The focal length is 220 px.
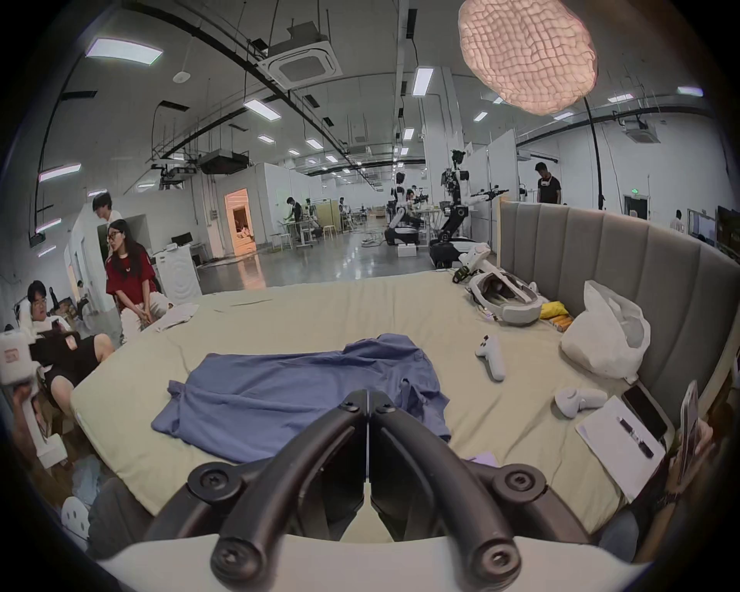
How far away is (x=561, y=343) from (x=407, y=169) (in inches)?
288.34

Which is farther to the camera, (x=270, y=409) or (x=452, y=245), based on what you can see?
(x=452, y=245)

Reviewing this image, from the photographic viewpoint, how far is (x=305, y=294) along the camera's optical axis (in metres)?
0.977

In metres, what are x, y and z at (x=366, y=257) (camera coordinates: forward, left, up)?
(3.816, 0.068, 0.684)

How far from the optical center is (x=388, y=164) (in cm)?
634.1

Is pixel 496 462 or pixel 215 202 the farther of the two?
pixel 215 202

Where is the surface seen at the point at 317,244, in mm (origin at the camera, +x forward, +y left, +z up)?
(5689, 1423, 1400)

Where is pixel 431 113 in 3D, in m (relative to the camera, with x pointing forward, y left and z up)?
(4.395, -1.648, 4.925)

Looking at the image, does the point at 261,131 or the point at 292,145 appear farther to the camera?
the point at 292,145

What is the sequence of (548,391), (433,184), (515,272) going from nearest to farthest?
(548,391) < (515,272) < (433,184)

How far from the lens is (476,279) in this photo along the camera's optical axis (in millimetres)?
736

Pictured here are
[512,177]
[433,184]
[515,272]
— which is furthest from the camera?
[433,184]

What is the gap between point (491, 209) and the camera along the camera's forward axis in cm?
291.9

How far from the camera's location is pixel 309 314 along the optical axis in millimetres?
777

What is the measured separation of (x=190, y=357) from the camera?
551 millimetres

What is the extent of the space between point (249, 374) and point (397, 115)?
771.5cm

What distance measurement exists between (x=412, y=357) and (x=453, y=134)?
6350 mm

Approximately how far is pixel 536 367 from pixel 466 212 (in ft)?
8.112

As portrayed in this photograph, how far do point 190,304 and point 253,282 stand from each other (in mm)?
2502

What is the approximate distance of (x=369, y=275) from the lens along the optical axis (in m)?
2.825

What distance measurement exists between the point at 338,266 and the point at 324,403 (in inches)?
124.51

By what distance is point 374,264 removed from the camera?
3.307m

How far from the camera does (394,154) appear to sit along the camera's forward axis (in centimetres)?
635.0
